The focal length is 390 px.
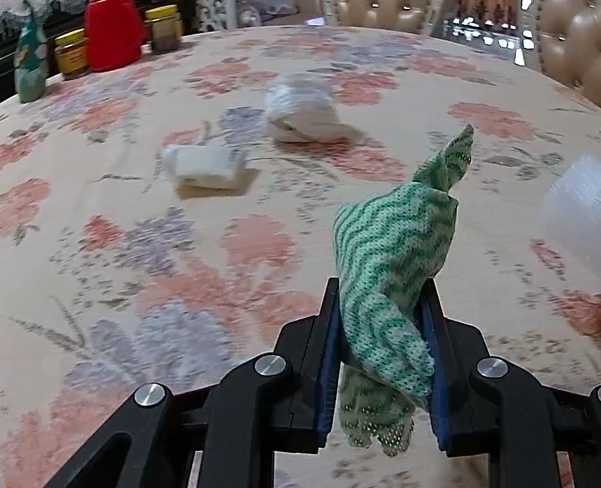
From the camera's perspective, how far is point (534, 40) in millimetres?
826

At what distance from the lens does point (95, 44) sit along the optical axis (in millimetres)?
741

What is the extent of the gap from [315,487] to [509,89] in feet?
1.797

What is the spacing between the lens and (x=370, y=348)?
0.301 ft

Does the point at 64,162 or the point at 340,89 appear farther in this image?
the point at 340,89

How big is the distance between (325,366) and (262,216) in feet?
0.722

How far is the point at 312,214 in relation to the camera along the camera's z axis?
0.951 ft

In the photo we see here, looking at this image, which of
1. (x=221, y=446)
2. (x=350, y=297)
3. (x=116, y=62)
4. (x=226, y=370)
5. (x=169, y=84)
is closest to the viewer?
(x=221, y=446)

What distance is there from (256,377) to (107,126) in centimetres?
52.2

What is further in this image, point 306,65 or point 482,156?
point 306,65

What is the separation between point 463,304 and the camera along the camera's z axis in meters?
0.208

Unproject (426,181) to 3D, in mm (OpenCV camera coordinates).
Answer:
(38, -19, 115)

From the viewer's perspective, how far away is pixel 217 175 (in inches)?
12.50

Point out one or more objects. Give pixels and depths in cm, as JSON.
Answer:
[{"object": "floral cloth", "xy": [57, 221], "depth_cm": 32.0}, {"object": "green-and-white zigzag cloth", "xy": [396, 259], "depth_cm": 10.1}]

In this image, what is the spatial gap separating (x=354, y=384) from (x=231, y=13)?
8.667 feet

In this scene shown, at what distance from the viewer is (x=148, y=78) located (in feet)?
2.166

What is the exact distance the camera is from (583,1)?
676mm

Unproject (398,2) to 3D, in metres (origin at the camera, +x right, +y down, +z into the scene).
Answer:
(0.306, -0.822, 1.136)
